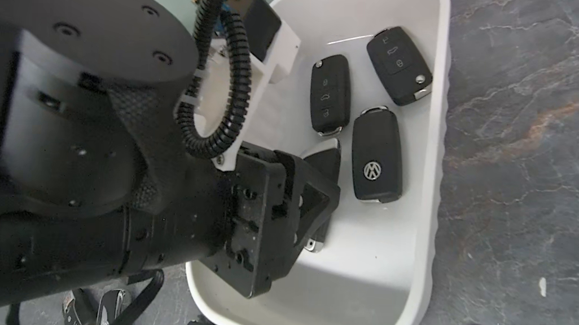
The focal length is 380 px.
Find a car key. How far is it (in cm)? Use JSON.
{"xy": [399, 65], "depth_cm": 28.7}
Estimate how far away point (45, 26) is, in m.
0.10
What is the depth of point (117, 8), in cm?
12.4
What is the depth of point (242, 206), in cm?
19.8
